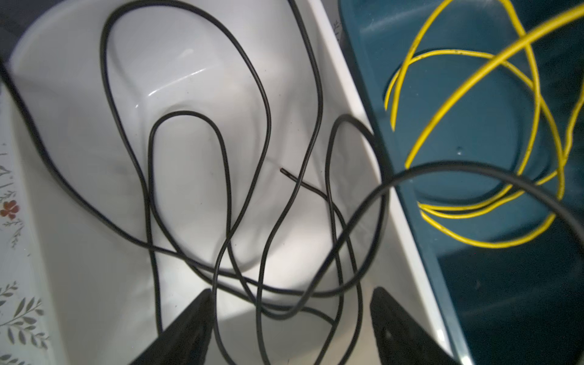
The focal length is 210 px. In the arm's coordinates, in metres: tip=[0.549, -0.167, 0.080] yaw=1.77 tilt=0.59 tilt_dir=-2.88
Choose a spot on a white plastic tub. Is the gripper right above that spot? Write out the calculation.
White plastic tub: pixel (177, 66)
Spot straight below the gripper: (293, 266)
Gap right in the image ≈ -0.084 m
Gap up in the image ≈ 0.137 m
Image right, in the arm's axes = (cos(yaw), sin(yaw)) = (cos(1.77), sin(1.77)) = (-0.198, 0.980)
Image up, in the arm's axes = (-sin(yaw), cos(yaw)) = (-0.980, -0.198)
Move = gap right × image right + gap up × image up = -0.084 × (-0.198, 0.980) + 0.137 × (-0.980, -0.198) = (-0.118, -0.109) m
Goal = tip + move = (0.549, -0.167) + (-0.118, -0.109) = (0.431, -0.276) m
Distance to move = √((-0.118)² + (-0.109)²) = 0.161 m
Lined up (within 0.02 m)? 0.161 ≥ 0.02, so no
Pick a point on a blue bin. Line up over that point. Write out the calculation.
Blue bin: pixel (509, 294)
Spot straight below the gripper: (293, 266)
Gap right in the image ≈ 0.153 m
Gap up in the image ≈ -0.018 m
Image right, in the arm's axes = (cos(yaw), sin(yaw)) = (cos(1.77), sin(1.77)) = (-0.198, 0.980)
Image up, in the arm's axes = (-sin(yaw), cos(yaw)) = (-0.980, -0.198)
Move = gap right × image right + gap up × image up = 0.153 × (-0.198, 0.980) + (-0.018) × (-0.980, -0.198) = (-0.013, 0.154) m
Goal = tip + move = (0.549, -0.167) + (-0.013, 0.154) = (0.536, -0.013) m
Distance to move = √((-0.013)² + 0.154²) = 0.155 m
Lined up to begin with (within 0.02 m)? 0.155 ≥ 0.02, so no
